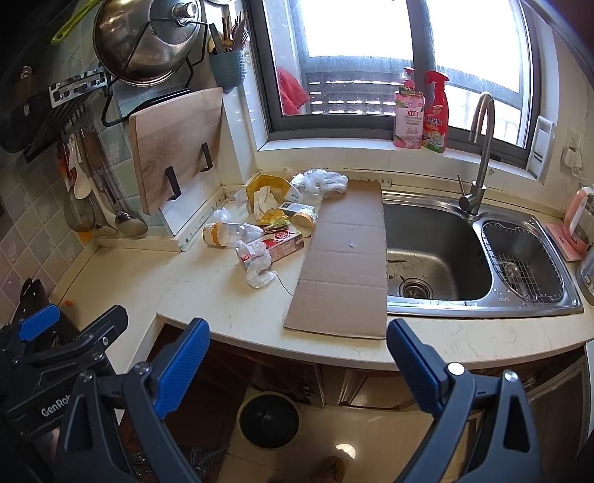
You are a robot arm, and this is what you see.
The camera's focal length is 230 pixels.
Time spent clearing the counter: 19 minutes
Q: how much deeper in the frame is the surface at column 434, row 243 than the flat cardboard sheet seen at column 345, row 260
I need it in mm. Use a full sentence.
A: The front-to-back separation from the flat cardboard sheet seen at column 345, row 260 back to the surface at column 434, row 243 is 201 millimetres.
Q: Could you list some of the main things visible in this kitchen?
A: There is a sink with a tall faucet, a sheet of cardboard, a pile of crumpled packaging, two bottles on the windowsill, hanging utensils and a bucket on the floor.
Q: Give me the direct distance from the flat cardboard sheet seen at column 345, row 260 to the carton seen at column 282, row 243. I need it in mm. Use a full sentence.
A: The straight-line distance between the flat cardboard sheet seen at column 345, row 260 and the carton seen at column 282, row 243 is 130 millimetres.
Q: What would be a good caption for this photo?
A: Robot arms face a kitchen counter strewn with packaging beside a sink under a bright window.
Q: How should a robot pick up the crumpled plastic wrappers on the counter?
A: Pinch them gently from above and lift slowly, since they are light and may snag on other items.
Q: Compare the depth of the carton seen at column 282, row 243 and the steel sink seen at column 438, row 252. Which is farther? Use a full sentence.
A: Of the carton seen at column 282, row 243 and the steel sink seen at column 438, row 252, the one sitting further away is the steel sink.
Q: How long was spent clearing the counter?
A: 19 minutes
